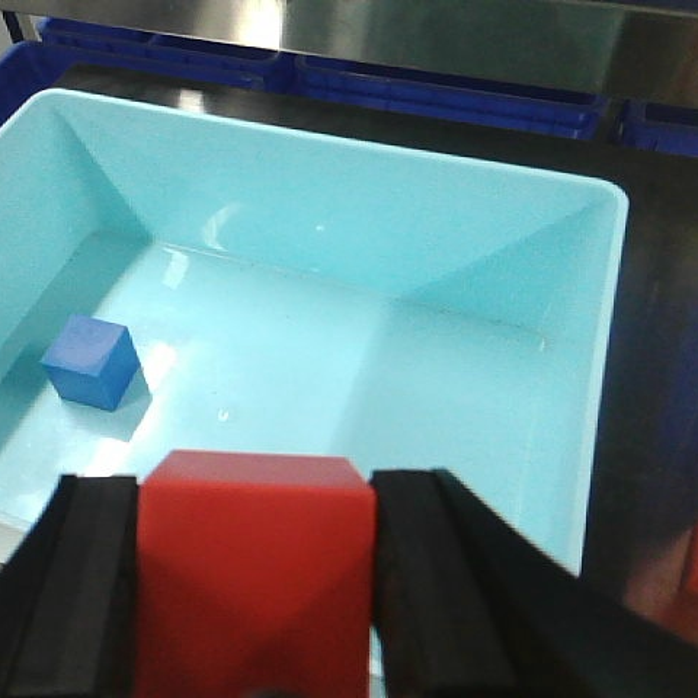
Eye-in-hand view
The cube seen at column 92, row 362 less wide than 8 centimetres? Yes.
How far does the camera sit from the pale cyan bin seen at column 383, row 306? 42.4 centimetres.
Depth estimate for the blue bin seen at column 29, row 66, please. 110.0 centimetres.
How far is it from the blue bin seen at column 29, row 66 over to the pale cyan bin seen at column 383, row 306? 88.0 centimetres.
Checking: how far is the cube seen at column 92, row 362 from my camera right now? 36.7 centimetres.
